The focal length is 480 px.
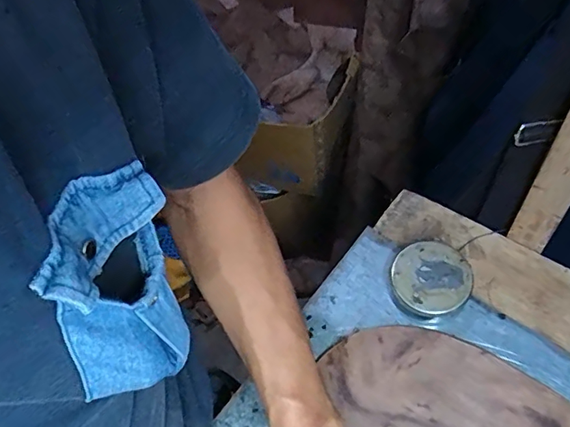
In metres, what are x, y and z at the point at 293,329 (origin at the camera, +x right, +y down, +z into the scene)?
(0.008, 0.090, 0.372)

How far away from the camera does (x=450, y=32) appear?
1.243 metres

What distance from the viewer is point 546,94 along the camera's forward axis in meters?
1.114

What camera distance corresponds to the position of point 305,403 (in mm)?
348

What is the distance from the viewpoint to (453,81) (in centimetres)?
129.4

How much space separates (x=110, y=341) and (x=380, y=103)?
1.190 m

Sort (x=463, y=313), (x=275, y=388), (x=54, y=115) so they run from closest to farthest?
(x=54, y=115) < (x=275, y=388) < (x=463, y=313)

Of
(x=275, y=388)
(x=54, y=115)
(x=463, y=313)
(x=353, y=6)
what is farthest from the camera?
(x=353, y=6)

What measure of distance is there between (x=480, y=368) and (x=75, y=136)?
1.168ft

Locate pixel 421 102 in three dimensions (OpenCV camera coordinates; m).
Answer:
(0.384, -0.310, 1.321)

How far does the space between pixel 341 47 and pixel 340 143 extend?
0.266 m

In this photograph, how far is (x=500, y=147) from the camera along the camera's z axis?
1.274 meters

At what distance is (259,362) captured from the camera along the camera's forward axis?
35.7cm

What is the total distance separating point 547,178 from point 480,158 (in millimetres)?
928

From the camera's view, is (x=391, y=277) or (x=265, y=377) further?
(x=391, y=277)

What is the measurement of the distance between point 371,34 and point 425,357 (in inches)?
43.47

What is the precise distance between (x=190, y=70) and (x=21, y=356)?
0.572 ft

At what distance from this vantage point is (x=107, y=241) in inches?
9.67

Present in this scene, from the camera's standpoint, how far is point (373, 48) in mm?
1315

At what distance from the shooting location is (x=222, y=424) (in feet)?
1.344

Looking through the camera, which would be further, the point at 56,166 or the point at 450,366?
the point at 450,366

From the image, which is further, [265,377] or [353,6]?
[353,6]

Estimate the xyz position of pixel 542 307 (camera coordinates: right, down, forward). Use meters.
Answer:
(0.249, 0.091, 0.444)
